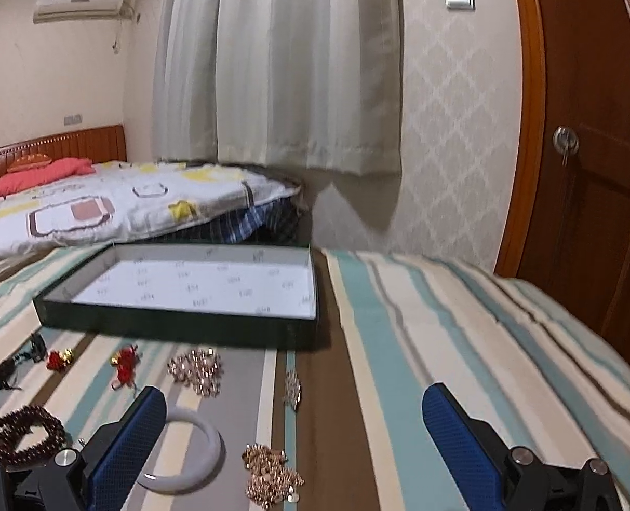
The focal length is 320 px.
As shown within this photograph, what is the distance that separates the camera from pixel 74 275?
0.344 meters

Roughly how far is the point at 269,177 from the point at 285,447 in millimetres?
1086

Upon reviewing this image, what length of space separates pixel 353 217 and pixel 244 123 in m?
0.577

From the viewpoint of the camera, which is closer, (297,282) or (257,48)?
(297,282)

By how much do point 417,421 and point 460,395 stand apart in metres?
0.057

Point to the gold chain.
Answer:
[273, 476]

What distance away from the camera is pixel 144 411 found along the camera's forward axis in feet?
0.269

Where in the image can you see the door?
(624, 154)

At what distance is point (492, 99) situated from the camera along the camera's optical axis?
0.678 meters

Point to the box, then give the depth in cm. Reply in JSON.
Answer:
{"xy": [177, 318], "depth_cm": 26.7}

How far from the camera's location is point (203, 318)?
0.880 feet

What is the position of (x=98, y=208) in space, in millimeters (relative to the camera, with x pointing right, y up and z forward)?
(-609, 158, 750)

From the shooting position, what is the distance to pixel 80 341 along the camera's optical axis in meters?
0.256

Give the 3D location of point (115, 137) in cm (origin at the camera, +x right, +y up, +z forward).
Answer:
(-173.0, 112.5, 229.1)

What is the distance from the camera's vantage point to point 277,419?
0.668 feet

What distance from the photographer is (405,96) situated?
0.836 m

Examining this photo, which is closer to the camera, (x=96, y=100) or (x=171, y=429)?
(x=171, y=429)

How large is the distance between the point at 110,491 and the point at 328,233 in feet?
3.639

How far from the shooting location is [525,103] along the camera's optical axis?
61.2 cm

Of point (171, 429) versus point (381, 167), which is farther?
point (381, 167)
